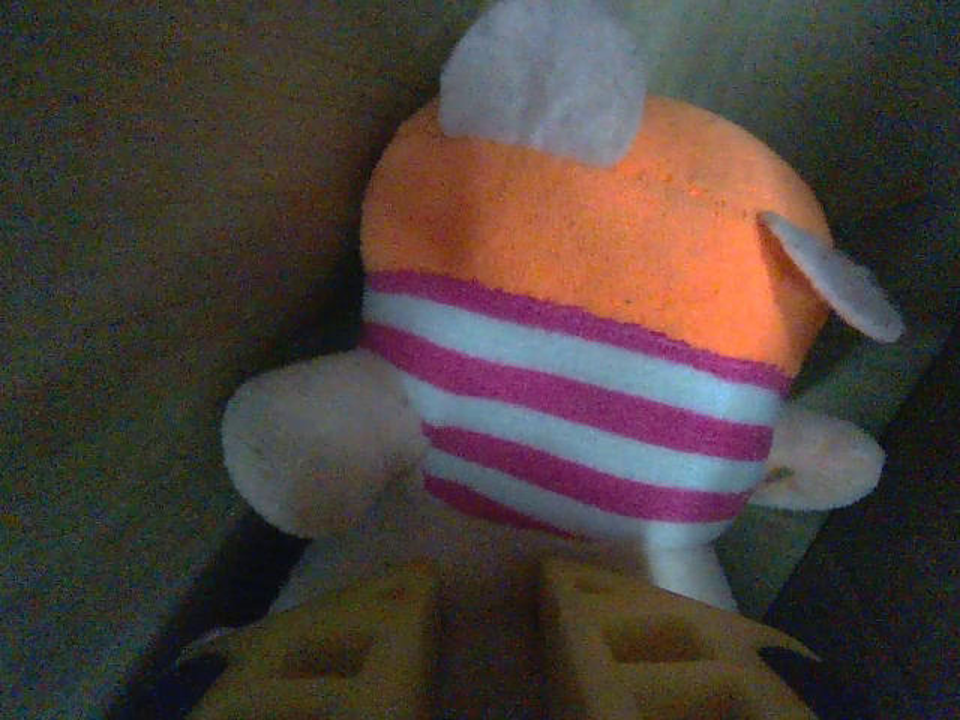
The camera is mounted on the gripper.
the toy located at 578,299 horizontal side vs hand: Right
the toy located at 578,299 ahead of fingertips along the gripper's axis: 6 millimetres
